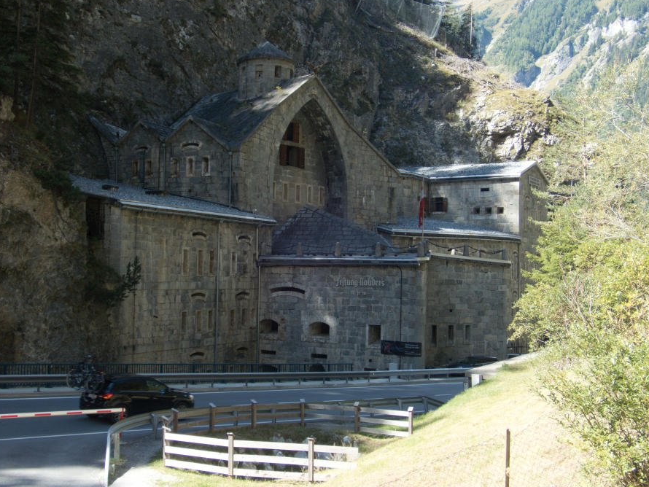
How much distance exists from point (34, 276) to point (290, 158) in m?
19.7

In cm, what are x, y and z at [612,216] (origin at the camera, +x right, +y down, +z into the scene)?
(1111, -105, 2531)

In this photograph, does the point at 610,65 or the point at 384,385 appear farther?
the point at 610,65

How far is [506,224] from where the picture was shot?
47557 millimetres

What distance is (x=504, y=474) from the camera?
1158 centimetres

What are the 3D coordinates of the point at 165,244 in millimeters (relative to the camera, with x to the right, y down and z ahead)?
(-7152, 49, 29113)

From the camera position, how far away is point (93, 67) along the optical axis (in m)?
40.7

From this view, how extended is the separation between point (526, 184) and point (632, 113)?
2045 centimetres

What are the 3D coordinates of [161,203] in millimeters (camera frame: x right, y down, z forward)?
(-7204, -1789, 28527)

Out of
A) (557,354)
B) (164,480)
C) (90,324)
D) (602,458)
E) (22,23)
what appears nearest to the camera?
(602,458)

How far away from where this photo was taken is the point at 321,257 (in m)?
33.5

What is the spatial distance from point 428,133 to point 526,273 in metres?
33.3

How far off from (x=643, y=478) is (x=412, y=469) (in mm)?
4150

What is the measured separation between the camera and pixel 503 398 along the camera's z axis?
18537mm

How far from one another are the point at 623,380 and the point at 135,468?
34.0ft

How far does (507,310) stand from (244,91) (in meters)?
21.1

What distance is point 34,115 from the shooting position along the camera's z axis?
3210 centimetres

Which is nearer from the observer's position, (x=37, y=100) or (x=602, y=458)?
(x=602, y=458)

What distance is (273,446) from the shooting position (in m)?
14.0

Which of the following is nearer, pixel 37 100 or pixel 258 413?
pixel 258 413

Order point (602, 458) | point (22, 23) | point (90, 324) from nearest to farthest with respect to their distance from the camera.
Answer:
point (602, 458), point (90, 324), point (22, 23)

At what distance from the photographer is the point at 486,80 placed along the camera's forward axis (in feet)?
233

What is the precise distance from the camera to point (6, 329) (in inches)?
906
